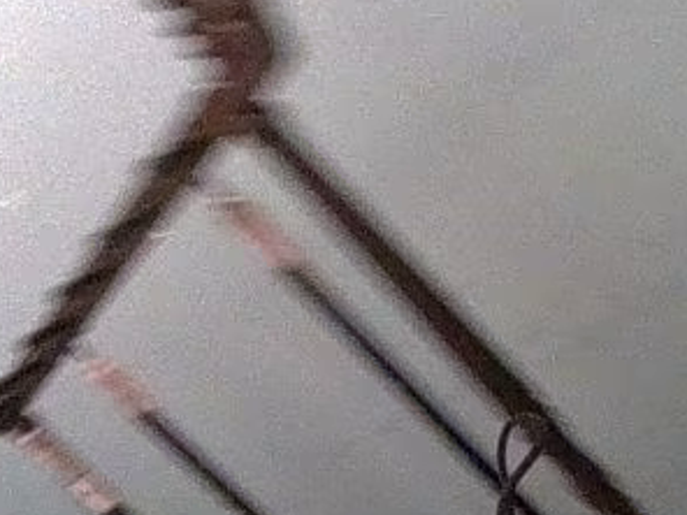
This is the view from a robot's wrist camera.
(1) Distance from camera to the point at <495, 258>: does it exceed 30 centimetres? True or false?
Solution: true
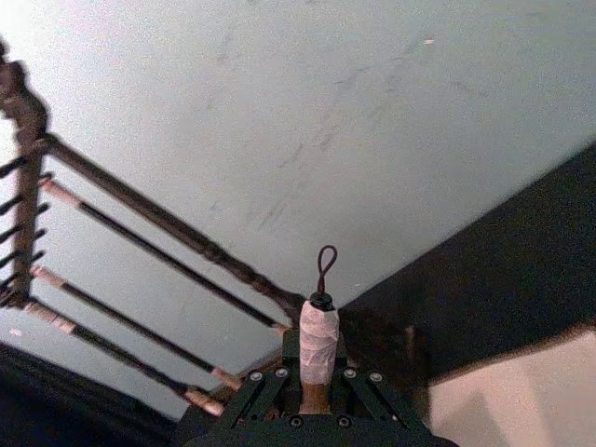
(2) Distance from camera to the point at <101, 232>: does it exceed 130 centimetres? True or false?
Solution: false
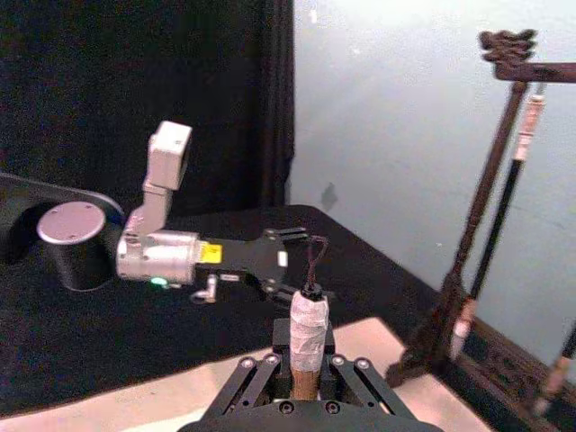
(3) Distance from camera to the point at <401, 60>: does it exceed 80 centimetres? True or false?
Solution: false
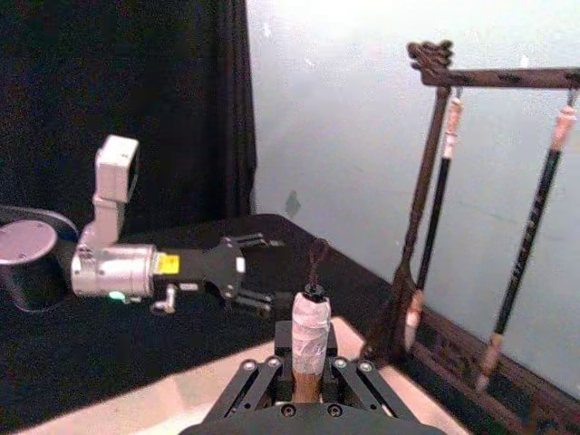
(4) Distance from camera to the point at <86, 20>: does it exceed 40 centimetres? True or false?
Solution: true
